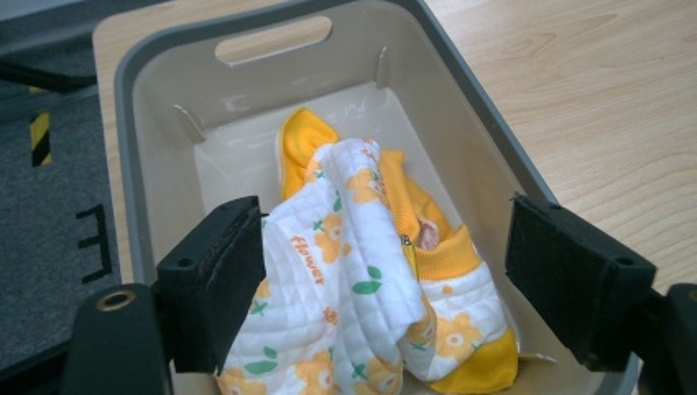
So how far away from us is the crumpled garment at column 362, row 272 in this picture in m? Roughly is fine. Number only. Write "none" for anything that's not in the picture.
Answer:
0.16
